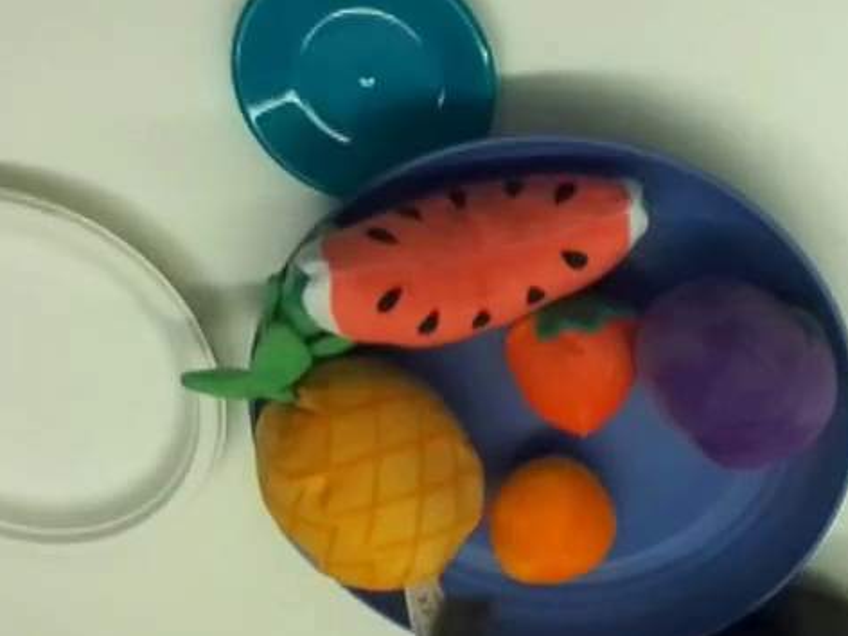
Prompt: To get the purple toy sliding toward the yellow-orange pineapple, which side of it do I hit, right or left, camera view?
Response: right

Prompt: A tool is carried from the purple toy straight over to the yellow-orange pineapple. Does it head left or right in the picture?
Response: left

